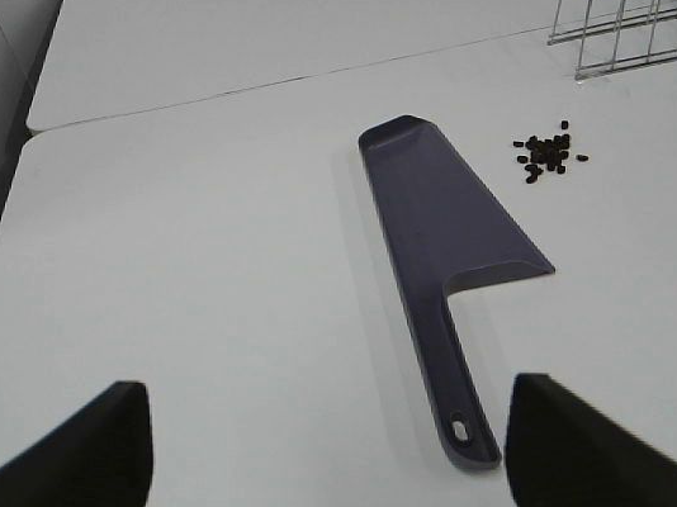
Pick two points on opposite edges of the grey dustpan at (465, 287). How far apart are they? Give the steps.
True size: about 11.1 cm
Opposite edges: (403, 305), (551, 263)
Size in the image = sqrt((551 - 403)^2 + (305 - 263)^2) = 154 px
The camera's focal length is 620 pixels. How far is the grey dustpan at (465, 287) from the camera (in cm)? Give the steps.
Distance from the camera = focal length * true size / size in the image = 620 * 11.1 / 154 = 44.7 cm
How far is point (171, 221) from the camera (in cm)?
53.0
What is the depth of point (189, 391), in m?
0.420
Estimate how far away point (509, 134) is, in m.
0.549
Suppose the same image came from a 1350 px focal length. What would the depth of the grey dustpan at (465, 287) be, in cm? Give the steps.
Distance from the camera = focal length * true size / size in the image = 1350 * 11.1 / 154 = 97.3 cm
